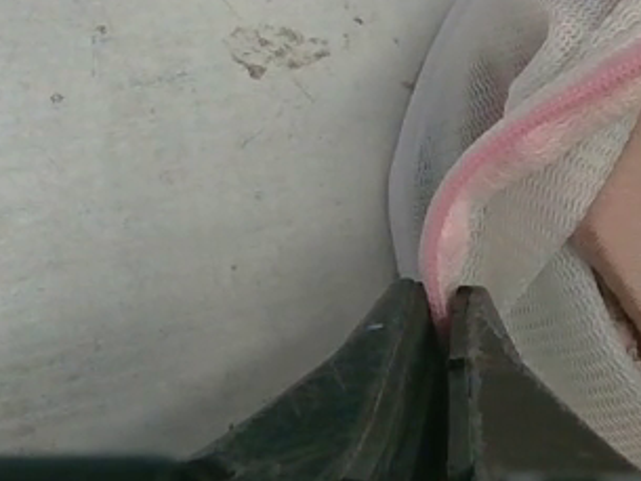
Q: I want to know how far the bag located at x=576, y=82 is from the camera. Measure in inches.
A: It's roughly 5.1 in from the lens.
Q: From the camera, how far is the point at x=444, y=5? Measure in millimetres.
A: Roughly 211 mm.
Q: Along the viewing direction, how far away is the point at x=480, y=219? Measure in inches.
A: 5.3 in.
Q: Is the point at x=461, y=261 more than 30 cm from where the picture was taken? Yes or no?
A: No.
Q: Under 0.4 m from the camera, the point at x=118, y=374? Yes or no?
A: Yes.
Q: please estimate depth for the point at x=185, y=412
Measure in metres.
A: The point at x=185, y=412 sits about 0.176 m away.
